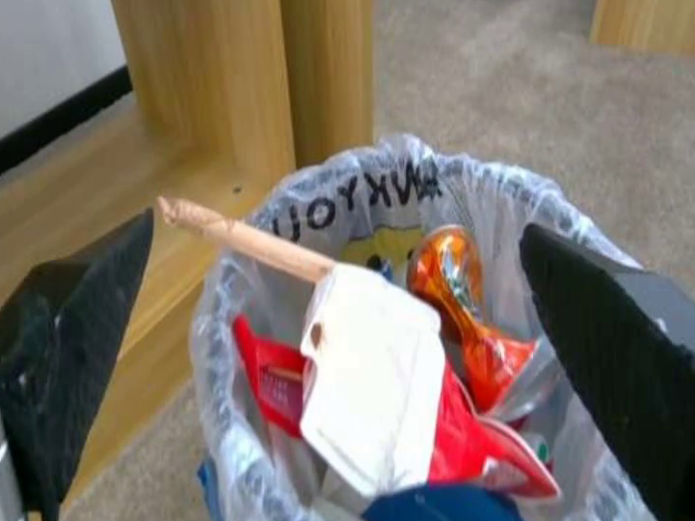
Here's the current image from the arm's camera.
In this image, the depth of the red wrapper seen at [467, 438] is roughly 0.27 m.
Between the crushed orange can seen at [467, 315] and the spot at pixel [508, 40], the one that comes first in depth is the crushed orange can seen at [467, 315].
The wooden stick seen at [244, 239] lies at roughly 0.29 m from the camera.
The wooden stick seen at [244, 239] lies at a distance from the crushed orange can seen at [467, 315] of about 0.14 m.
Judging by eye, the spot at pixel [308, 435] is 0.27 m from the camera.
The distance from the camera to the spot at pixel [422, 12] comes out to 1.31 m.
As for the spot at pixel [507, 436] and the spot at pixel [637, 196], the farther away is the spot at pixel [637, 196].
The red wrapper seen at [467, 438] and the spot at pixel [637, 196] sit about 0.65 m from each other.
